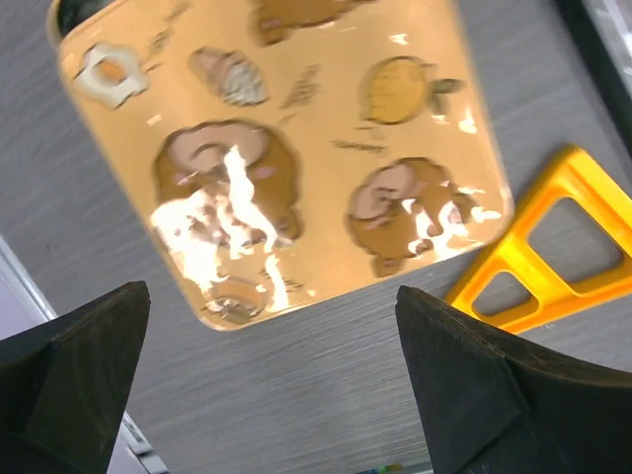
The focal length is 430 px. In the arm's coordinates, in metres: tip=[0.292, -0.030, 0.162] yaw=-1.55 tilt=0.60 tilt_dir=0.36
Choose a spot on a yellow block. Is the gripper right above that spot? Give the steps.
Yellow block: pixel (576, 180)
Going straight down, the gripper lands at: (306, 225)
Gap right in the image: about 0.144 m
Gap up in the image: about 0.021 m
Image right, in the arm's axes = (cos(yaw), sin(yaw)) = (cos(-1.55), sin(-1.55)) = (0.021, -1.000)
Image up, in the arm's axes = (-sin(yaw), cos(yaw)) = (1.000, 0.021)
Move = gap right * image right + gap up * image up = 0.144 * (0.021, -1.000) + 0.021 * (1.000, 0.021) = (0.024, -0.144) m
Target = tip + move = (0.292, -0.030) + (0.024, -0.144) = (0.316, -0.174) m
Length of the move = sqrt(0.024^2 + (-0.144)^2) = 0.146 m
Lined up (within 0.02 m)? 0.146 >= 0.02, so no
